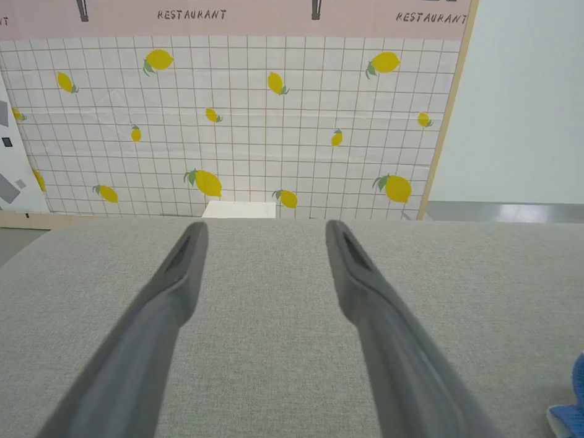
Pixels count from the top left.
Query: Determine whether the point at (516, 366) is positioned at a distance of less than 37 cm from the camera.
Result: Yes.
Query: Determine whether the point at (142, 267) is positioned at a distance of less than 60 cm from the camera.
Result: Yes.
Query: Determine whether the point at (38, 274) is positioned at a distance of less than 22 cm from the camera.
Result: No.
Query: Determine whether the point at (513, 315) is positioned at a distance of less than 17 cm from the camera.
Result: No.
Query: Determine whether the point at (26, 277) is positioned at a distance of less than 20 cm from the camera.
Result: No.
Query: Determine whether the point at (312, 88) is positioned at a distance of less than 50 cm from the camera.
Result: No.
